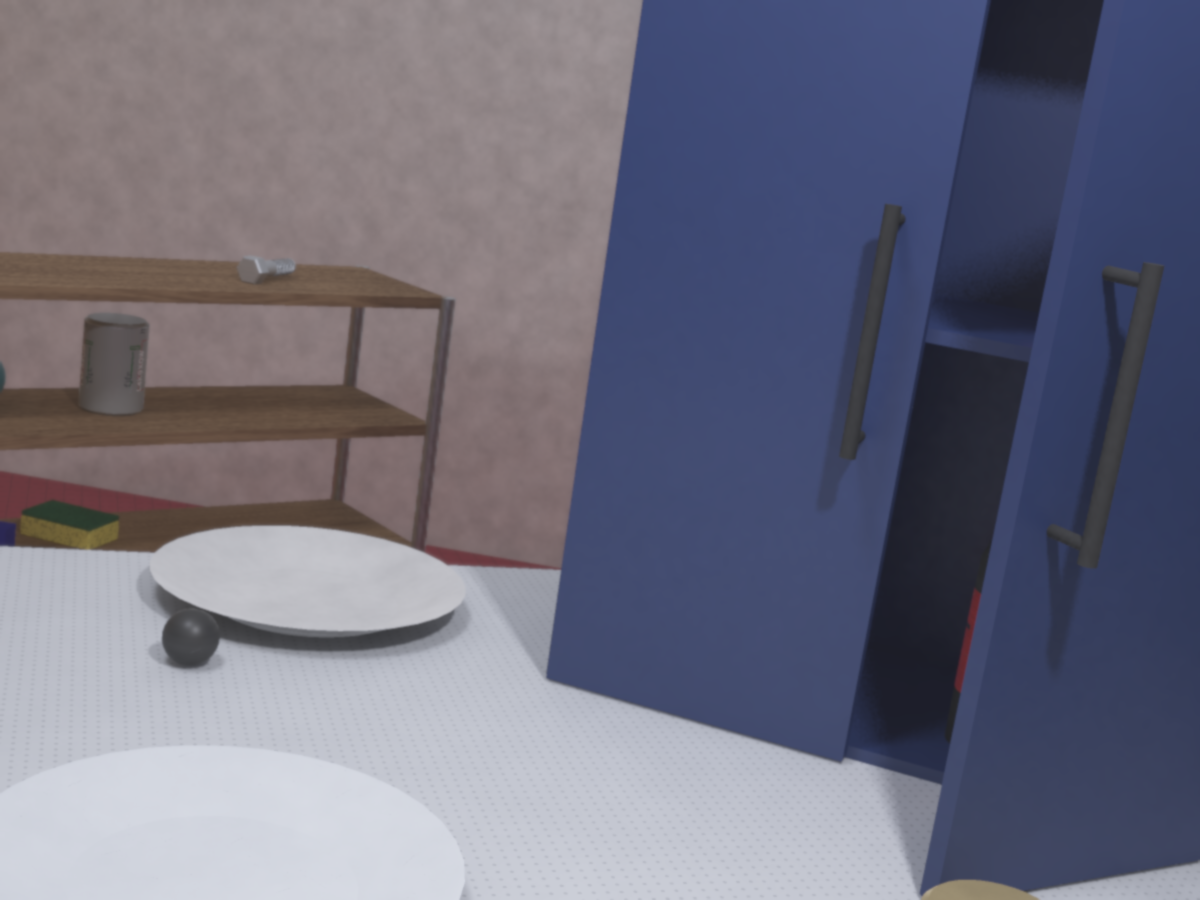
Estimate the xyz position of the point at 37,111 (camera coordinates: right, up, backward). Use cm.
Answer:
(-128.9, 77.5, -371.6)

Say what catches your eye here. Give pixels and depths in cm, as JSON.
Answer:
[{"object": "ball", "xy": [190, 637], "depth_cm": 111.7}]

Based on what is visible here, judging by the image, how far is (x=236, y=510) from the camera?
7.091 feet

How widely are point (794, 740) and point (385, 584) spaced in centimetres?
38.8

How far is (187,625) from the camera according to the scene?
1120 millimetres

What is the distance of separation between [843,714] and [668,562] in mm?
161

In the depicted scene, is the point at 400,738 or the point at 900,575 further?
the point at 900,575

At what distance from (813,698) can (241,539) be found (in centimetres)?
51.8

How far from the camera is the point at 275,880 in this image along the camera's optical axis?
2.835 ft

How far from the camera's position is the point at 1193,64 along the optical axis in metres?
0.861

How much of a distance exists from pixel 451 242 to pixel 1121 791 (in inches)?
111.42

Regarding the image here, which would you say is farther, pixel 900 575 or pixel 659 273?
pixel 900 575

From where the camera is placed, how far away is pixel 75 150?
372.5 centimetres

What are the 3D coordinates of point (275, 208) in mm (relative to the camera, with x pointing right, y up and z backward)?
(-740, 551, -3698)

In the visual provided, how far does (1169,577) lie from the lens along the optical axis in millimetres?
965

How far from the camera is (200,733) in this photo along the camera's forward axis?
1035 mm

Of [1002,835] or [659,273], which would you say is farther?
[659,273]

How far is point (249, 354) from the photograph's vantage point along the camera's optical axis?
3780 millimetres
